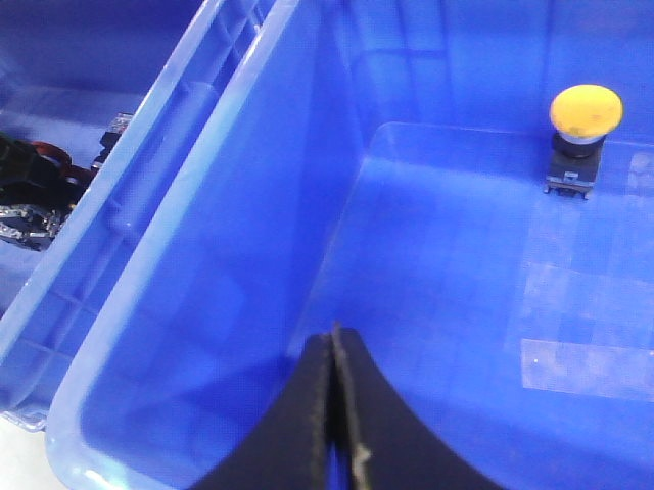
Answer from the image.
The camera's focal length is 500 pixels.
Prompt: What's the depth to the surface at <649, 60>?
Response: That's 30.0 cm.

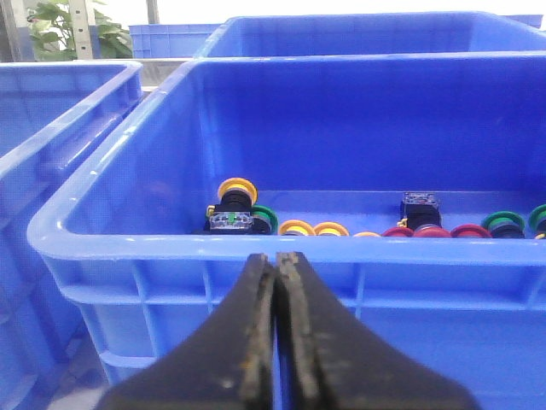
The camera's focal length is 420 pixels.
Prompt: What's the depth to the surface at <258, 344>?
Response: That's 7.3 cm.

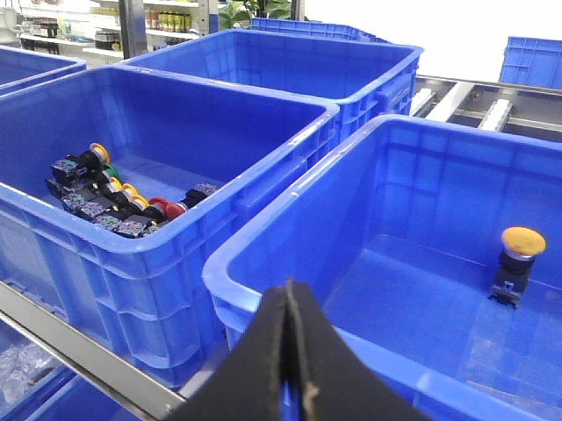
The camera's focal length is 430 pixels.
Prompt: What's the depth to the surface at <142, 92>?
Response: That's 68.2 cm.

